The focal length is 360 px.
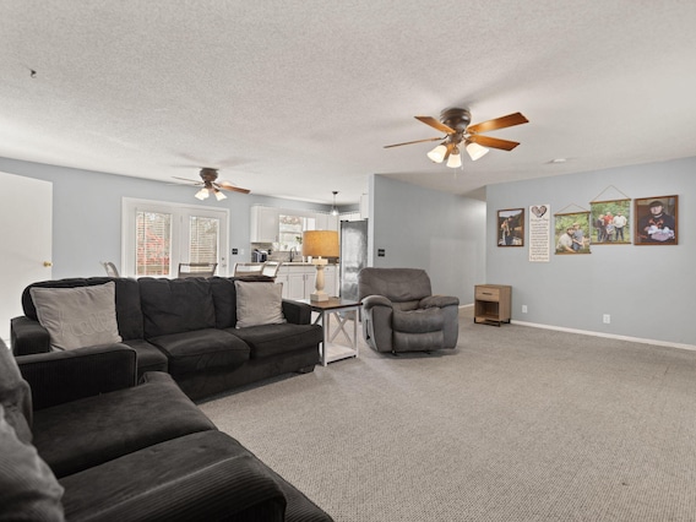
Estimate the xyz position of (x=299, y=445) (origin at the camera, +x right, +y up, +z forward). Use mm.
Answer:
(-280, -1080, 2143)

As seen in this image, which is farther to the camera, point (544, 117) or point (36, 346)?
point (544, 117)

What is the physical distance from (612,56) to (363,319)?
316 cm

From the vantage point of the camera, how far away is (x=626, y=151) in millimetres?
4188

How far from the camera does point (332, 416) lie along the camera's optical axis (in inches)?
99.1

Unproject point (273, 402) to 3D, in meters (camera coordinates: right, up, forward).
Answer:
(-0.55, -1.06, 2.74)

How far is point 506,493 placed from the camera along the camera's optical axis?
5.53ft

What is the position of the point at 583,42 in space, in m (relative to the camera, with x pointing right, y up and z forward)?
(1.40, 1.30, 2.10)

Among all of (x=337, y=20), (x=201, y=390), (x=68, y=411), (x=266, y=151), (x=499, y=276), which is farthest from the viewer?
(x=499, y=276)

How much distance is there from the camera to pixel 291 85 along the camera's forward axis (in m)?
2.82

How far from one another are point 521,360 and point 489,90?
106 inches

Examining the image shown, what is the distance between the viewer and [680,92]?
8.85ft

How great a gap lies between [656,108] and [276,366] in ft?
12.9

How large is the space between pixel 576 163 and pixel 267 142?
4.06 meters

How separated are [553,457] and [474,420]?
53cm

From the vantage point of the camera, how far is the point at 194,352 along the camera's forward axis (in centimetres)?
265

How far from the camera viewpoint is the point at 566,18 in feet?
6.27

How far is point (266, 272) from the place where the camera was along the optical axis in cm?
626

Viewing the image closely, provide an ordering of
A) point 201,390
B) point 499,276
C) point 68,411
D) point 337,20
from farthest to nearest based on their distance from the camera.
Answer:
point 499,276
point 201,390
point 337,20
point 68,411

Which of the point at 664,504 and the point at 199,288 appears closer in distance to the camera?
the point at 664,504

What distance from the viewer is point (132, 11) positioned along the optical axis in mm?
2015

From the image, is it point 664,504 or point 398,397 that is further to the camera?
point 398,397

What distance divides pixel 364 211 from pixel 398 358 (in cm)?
361
